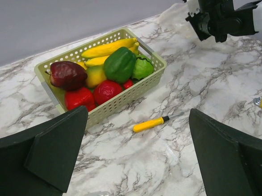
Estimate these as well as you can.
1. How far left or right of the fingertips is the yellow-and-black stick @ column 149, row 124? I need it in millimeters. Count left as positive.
-21
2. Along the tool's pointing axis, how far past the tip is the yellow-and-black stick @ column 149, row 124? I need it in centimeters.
14.2
